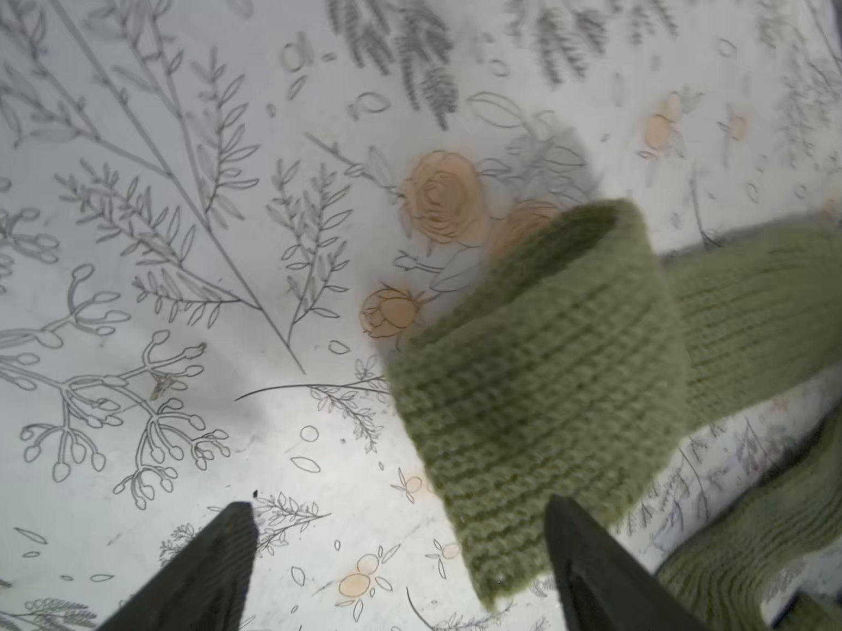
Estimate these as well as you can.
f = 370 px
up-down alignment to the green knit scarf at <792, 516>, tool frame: Down: 121 millimeters
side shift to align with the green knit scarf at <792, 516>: Right: 244 millimeters
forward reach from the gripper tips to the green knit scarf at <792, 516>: 83 millimeters
